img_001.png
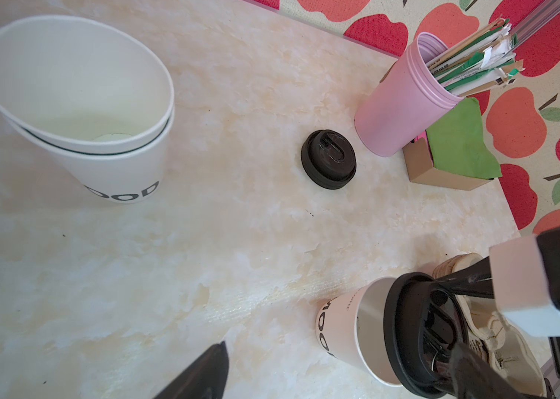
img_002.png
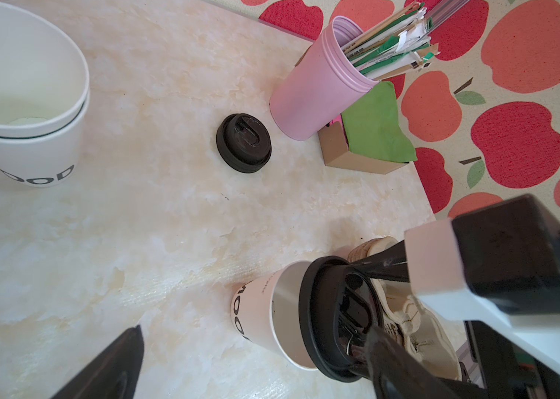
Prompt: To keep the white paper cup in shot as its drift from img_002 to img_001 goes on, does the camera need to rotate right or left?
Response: right

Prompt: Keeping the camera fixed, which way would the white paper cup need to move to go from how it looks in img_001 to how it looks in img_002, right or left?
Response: left

